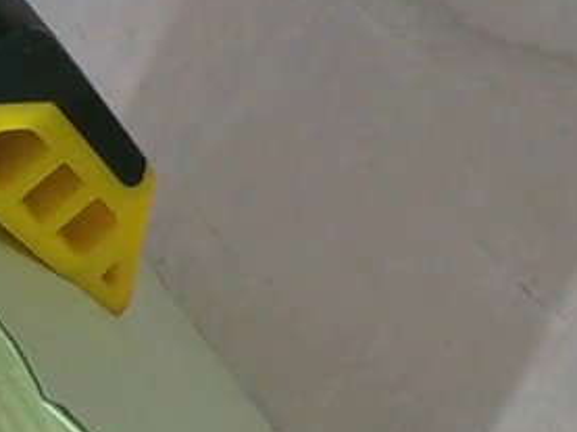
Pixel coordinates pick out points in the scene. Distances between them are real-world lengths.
The vector from the point at (x=155, y=92) to the point at (x=442, y=385) has a length of 14.8 cm.
From where the picture was taken, the point at (x=278, y=270) is about 25.8 cm away.
From the lens, the point at (x=444, y=165) is about 25.8 cm away.
In camera coordinates, the point at (x=521, y=72) has a depth of 26.5 cm.
From the point at (x=444, y=165) to the point at (x=278, y=270) it is 6.1 cm.
